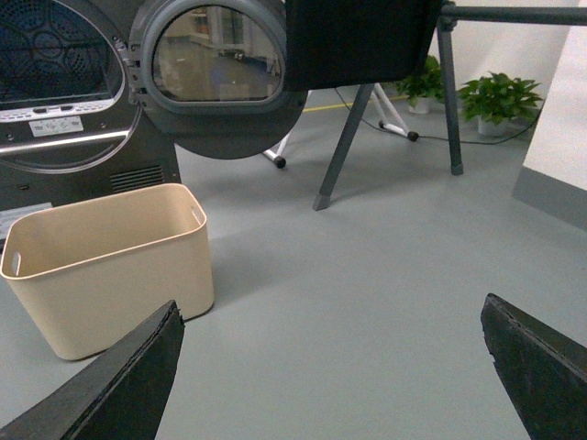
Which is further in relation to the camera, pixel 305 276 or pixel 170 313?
pixel 305 276

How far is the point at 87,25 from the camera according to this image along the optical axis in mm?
967

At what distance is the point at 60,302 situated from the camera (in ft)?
2.18

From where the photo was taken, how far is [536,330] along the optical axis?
3.19 inches

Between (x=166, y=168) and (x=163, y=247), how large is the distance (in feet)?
1.51

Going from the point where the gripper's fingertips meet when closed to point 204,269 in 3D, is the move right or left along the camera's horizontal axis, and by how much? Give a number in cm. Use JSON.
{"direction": "left", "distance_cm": 20.2}

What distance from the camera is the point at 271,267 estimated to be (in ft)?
3.29

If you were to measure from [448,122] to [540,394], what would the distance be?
1.58 m

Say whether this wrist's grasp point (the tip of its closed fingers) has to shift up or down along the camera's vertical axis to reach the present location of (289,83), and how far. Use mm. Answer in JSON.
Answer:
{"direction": "up", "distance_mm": 383}

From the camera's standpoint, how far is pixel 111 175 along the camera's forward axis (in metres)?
1.04

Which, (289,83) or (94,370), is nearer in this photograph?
(94,370)

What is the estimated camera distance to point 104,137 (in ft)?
3.31

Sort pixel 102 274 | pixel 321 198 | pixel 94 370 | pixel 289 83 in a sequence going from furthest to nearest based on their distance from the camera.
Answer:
pixel 321 198
pixel 289 83
pixel 102 274
pixel 94 370

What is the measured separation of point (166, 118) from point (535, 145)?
1293 millimetres

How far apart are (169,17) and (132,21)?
0.10 m

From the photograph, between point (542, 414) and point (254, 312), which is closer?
point (542, 414)

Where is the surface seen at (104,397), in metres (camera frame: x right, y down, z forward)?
(-0.034, 0.031, 0.066)

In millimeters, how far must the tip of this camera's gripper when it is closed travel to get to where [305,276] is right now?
881

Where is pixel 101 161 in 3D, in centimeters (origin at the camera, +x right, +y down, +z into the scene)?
(-53.9, -17.6, 101.5)

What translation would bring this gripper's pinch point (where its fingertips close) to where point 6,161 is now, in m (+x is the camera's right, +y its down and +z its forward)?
(-0.754, -0.186, 0.840)

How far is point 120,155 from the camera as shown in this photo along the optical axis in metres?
1.03

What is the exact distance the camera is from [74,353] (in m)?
0.73

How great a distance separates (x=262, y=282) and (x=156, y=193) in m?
0.35

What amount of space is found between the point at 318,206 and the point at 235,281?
17.91 inches

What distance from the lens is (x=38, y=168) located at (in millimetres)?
976

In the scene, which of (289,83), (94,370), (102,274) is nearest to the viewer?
(94,370)

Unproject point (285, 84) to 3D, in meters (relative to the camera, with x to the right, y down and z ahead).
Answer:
(-0.021, -0.363, 0.944)
